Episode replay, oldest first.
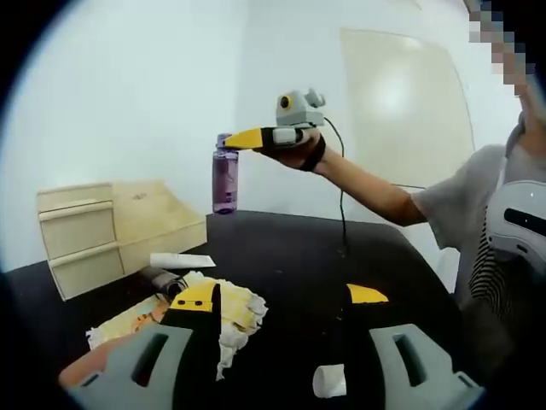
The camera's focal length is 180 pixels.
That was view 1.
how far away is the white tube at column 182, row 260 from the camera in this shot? 10.2 in
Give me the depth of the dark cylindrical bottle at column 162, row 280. 5.3 in
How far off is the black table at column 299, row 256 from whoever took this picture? 13.4 in
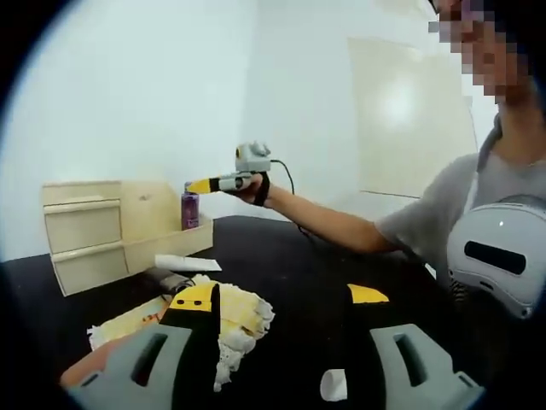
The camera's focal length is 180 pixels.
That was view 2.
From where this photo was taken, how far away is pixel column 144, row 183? 15.4 in
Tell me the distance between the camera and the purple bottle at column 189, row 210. 13.5 in
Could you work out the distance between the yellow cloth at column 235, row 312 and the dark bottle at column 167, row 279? 2.9 in
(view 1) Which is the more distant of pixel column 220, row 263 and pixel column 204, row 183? pixel column 204, row 183
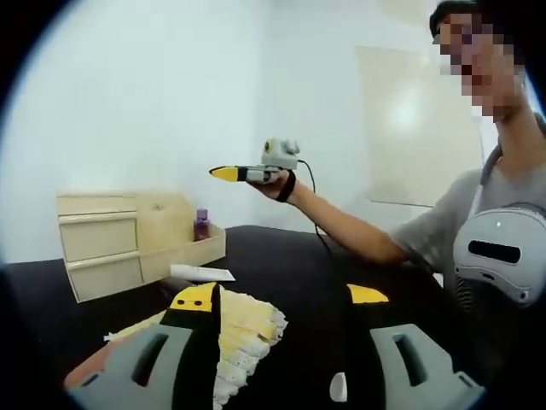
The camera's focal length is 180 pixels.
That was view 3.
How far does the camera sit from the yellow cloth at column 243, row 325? 6.0 in
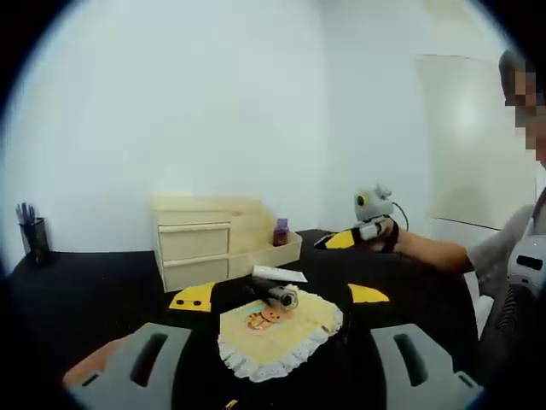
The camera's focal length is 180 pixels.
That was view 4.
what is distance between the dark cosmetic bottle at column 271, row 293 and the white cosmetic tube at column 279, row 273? 5.0 in
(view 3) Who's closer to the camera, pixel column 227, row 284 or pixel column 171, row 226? pixel column 227, row 284
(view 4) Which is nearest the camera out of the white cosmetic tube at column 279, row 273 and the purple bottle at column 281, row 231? the white cosmetic tube
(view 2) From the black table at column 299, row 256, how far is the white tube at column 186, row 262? 8.9 in
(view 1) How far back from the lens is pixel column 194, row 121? 22.0 in
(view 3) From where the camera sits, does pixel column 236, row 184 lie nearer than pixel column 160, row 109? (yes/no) no
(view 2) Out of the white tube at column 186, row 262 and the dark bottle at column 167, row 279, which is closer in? the dark bottle
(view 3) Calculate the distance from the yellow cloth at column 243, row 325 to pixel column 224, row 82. 31.6 in
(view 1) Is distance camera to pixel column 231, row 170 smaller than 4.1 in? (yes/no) no
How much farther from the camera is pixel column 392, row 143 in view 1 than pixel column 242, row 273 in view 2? 10.8 in
